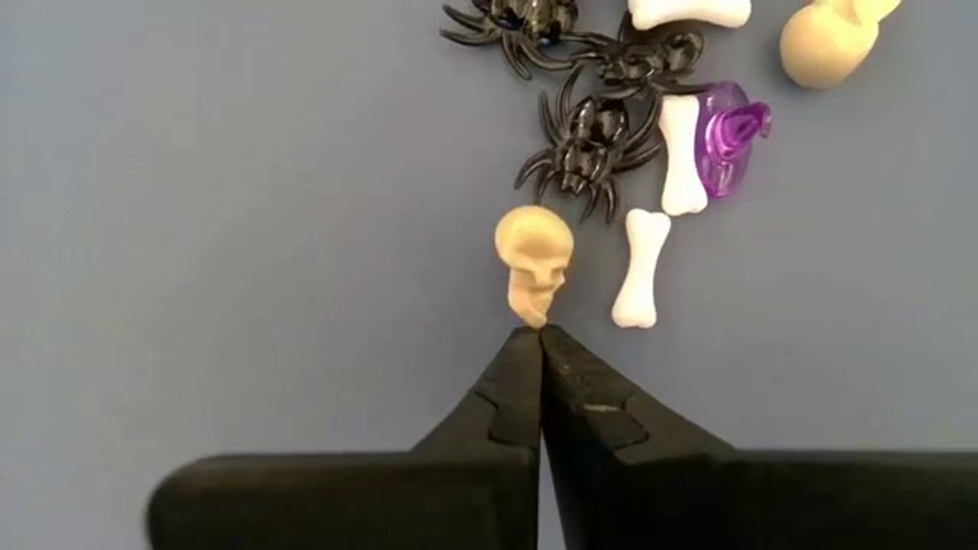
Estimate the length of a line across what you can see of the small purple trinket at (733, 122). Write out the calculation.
Real size: about 2.3 cm
Opposite edges: (728, 192), (736, 84)
Size in pixels = sqrt((736 - 728)^2 + (192 - 84)^2) = 108 px
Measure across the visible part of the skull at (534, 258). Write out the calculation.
Real size: about 2.5 cm
Opposite edges: (534, 207), (534, 327)
Size in pixels = 327 - 207 = 120 px
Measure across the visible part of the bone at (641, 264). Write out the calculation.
Real size: about 2.4 cm
Opposite edges: (632, 327), (649, 212)
Size in pixels = sqrt((649 - 632)^2 + (327 - 212)^2) = 116 px
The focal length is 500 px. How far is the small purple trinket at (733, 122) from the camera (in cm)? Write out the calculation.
Distance = focal length * real size / size in pixels = 500 * 2.3 / 108 = 10.6 cm
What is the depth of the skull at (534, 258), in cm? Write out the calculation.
Distance = focal length * real size / size in pixels = 500 * 2.5 / 120 = 10.4 cm
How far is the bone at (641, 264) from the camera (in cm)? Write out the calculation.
Distance = focal length * real size / size in pixels = 500 * 2.4 / 116 = 10.3 cm
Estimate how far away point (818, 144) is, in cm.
10.4
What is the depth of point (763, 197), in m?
0.105
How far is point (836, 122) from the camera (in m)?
0.104
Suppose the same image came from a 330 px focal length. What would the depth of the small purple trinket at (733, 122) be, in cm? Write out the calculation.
Distance = focal length * real size / size in pixels = 330 * 2.3 / 108 = 7.0 cm
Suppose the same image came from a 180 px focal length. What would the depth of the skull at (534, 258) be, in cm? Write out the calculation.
Distance = focal length * real size / size in pixels = 180 * 2.5 / 120 = 3.8 cm
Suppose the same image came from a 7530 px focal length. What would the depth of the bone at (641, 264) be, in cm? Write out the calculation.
Distance = focal length * real size / size in pixels = 7530 * 2.4 / 116 = 155.8 cm
